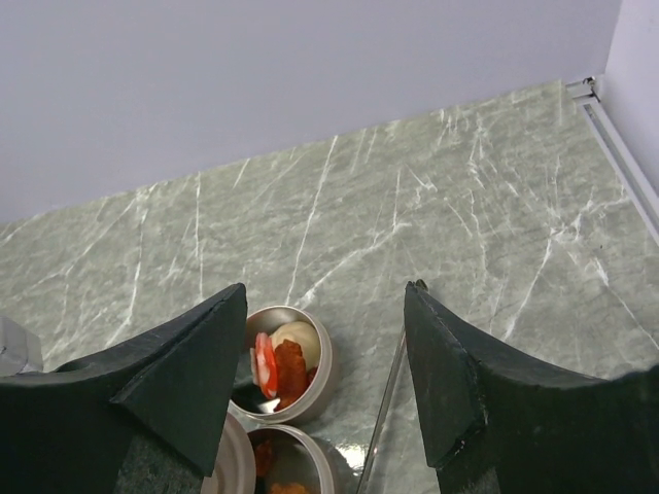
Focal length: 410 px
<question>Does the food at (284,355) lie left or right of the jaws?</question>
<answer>For the food at (284,355), it's left.</answer>
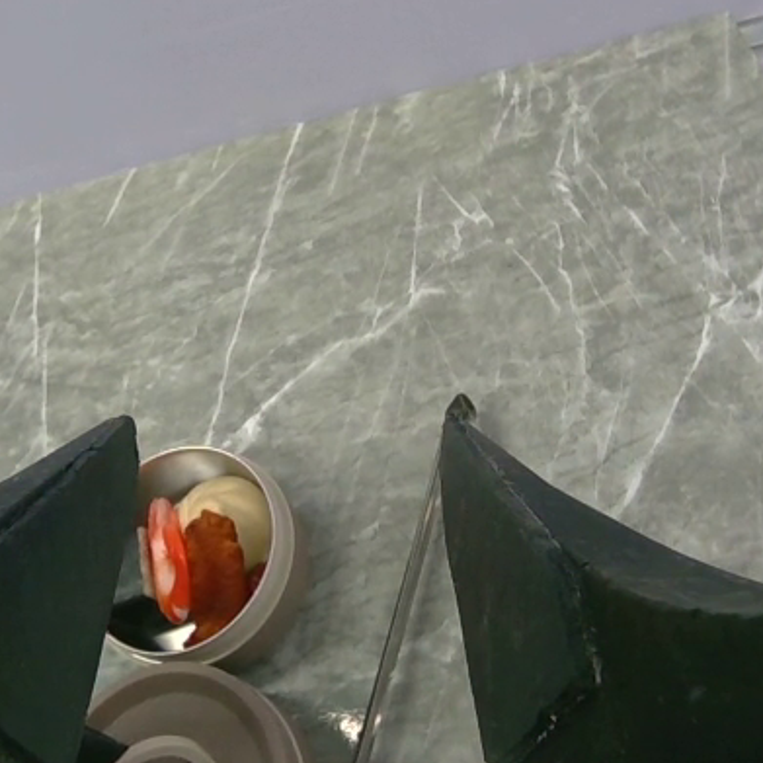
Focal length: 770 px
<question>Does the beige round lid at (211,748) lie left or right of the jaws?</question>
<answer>For the beige round lid at (211,748), it's left.</answer>
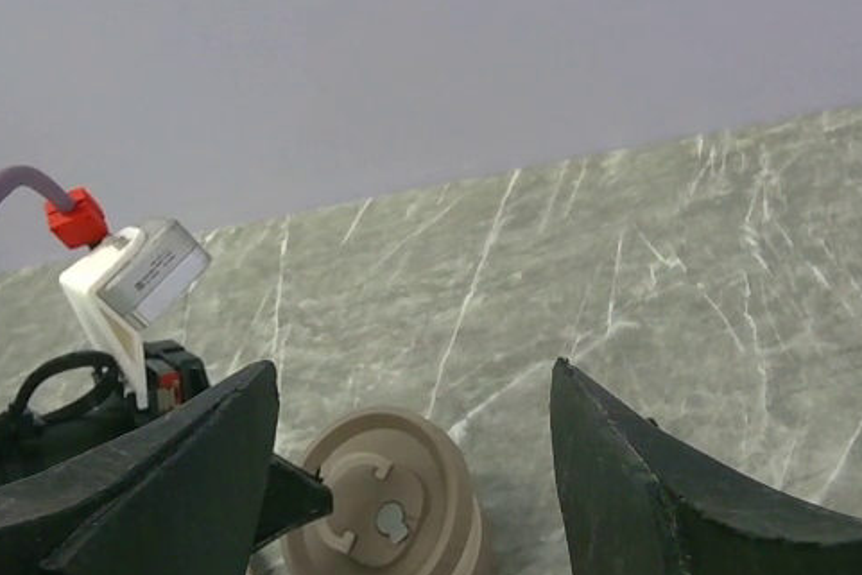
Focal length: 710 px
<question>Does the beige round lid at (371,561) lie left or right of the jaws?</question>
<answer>For the beige round lid at (371,561), it's left.</answer>
